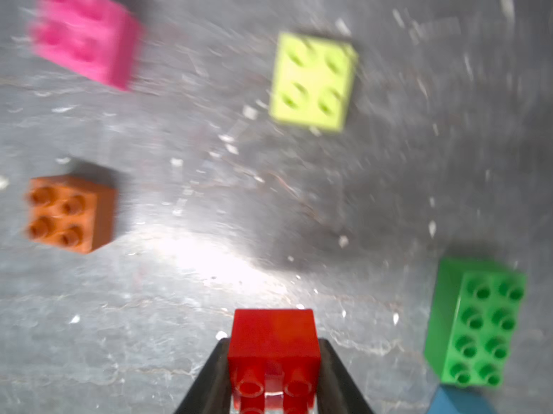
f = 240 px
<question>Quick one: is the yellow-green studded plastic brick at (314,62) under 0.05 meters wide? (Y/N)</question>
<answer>Y</answer>
